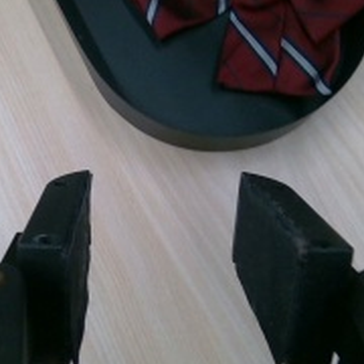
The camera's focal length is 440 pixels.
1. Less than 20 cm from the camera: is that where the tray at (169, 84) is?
Nope.
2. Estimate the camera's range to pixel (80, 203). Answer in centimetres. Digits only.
8.5
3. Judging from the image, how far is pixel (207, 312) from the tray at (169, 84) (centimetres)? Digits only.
12.3
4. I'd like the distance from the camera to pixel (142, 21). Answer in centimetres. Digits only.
24.9
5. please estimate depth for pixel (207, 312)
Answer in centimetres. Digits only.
22.5
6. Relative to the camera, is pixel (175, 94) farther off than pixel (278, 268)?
Yep.
